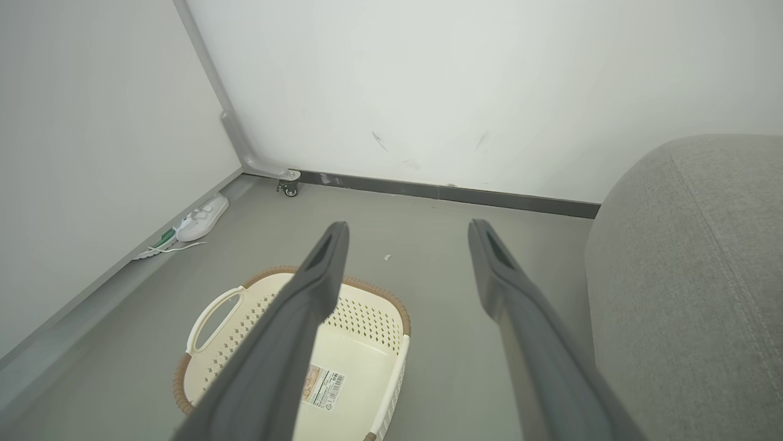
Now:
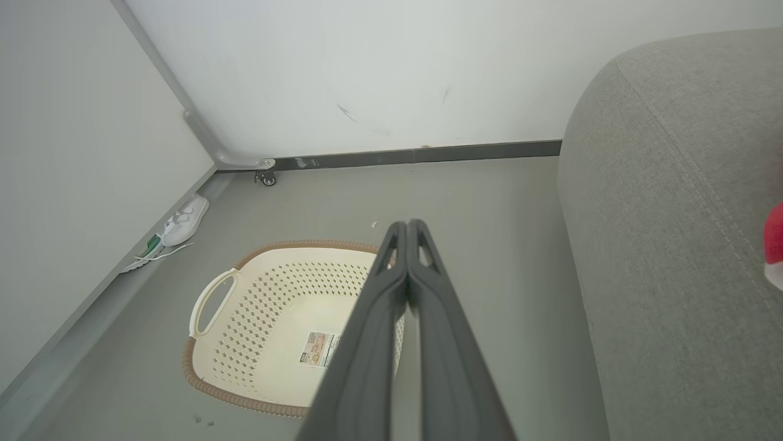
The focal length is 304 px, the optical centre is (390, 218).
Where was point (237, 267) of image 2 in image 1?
[245, 285]
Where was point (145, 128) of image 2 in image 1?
[181, 125]
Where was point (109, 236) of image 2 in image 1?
[126, 224]
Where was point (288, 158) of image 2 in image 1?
[313, 172]
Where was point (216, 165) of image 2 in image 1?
[243, 168]
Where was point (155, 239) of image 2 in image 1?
[170, 232]
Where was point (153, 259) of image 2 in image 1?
[164, 251]
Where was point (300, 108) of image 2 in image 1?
[334, 128]
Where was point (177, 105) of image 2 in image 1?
[216, 105]
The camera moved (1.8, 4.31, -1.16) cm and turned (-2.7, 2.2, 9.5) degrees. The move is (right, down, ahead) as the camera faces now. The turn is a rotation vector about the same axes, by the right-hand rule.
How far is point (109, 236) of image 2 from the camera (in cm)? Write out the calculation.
In image 1: (126, 224)
Lens distortion: too large to triangulate
Depth ≈ 63.8 cm
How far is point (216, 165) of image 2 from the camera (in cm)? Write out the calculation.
In image 1: (243, 168)
Lens distortion: small
With the camera's turn undone = (243, 168) rotated by (2.7, -2.2, -9.5) degrees = (220, 179)
Parallax in y = 179 - 165 = 14 px
Pixels from centre = 179 - 218 = -39 px
Depth = (focal length · move down - pixels from centre · move ahead) / parallax = (304 · 4.31 - (-39) · (-1.16)) / 14 = (1310.24 - 45.24) / 14 = 1265 / 14 = 90.4 cm
